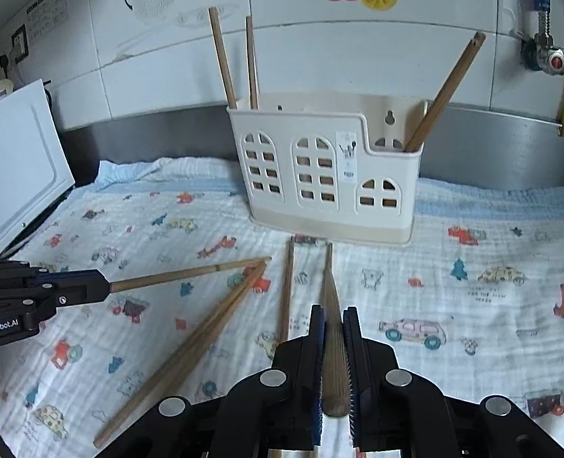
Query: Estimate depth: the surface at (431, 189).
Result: 393 mm
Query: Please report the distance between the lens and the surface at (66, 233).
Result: 449 mm
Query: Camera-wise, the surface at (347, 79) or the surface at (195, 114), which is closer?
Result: The surface at (347, 79)
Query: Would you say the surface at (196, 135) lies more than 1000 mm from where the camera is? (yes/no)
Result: No
